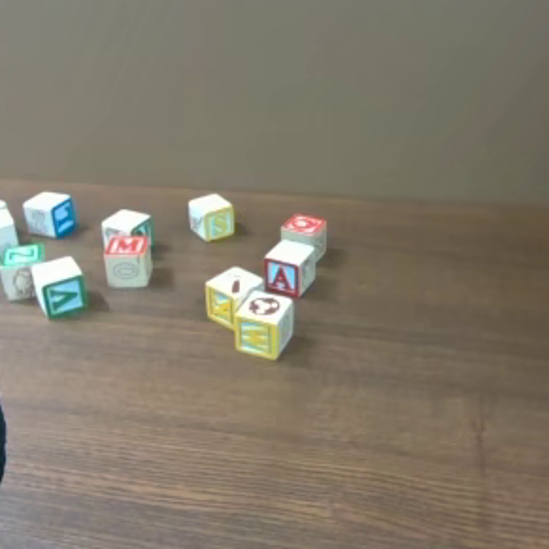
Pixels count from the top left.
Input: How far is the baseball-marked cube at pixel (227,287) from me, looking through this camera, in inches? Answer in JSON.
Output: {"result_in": 17}
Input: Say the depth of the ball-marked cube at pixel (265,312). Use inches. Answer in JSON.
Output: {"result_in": 16}
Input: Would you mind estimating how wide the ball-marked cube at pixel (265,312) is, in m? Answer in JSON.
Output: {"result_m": 0.04}
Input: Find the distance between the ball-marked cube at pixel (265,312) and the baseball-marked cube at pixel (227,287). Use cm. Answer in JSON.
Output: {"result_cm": 4}
